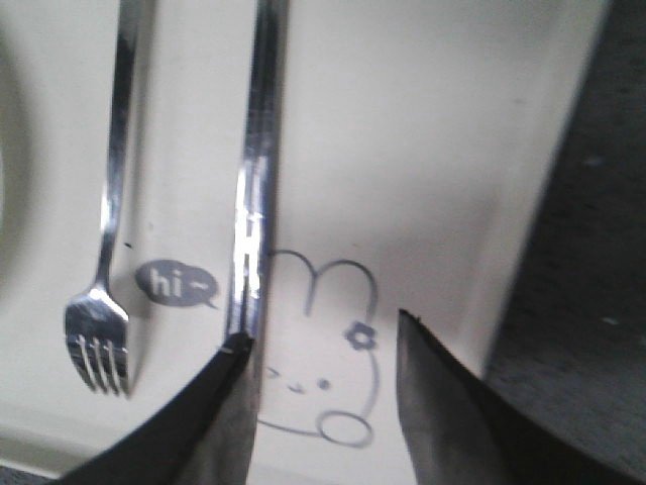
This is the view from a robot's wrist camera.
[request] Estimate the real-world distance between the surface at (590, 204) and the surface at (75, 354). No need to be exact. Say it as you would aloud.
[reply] seven inches
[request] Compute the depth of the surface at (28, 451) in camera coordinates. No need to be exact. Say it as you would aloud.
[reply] eight inches
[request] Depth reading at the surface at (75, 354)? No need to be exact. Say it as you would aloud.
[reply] seven inches
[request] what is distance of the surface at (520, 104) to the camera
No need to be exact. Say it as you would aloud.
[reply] six inches
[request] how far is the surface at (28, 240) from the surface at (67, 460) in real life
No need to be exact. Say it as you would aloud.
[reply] four inches
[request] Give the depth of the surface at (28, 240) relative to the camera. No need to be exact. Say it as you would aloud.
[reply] seven inches
